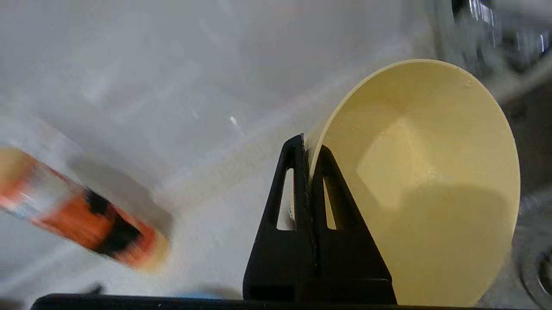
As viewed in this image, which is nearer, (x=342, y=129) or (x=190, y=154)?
(x=342, y=129)

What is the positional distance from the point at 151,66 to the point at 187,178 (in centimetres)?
16.7

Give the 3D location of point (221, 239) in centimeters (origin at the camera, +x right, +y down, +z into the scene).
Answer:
(-7.0, 10.3, 35.7)

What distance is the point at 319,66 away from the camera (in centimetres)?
33.9

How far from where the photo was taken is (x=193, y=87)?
331mm

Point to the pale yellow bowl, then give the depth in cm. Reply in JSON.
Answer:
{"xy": [431, 185], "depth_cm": 17.3}

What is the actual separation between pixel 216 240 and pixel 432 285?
0.272 metres

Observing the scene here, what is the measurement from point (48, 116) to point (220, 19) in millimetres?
233

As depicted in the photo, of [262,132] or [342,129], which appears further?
[262,132]

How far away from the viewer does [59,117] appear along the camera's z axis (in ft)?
1.079

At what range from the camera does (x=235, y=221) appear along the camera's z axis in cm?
36.5

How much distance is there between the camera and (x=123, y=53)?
0.296m

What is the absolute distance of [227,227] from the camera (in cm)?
36.5

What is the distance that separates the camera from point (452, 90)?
143 mm

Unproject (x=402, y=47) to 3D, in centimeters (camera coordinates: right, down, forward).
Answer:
(15.3, -13.5, 33.8)

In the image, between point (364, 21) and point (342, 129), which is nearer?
point (342, 129)

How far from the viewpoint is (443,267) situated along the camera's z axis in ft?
0.486

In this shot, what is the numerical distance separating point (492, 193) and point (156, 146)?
358 mm
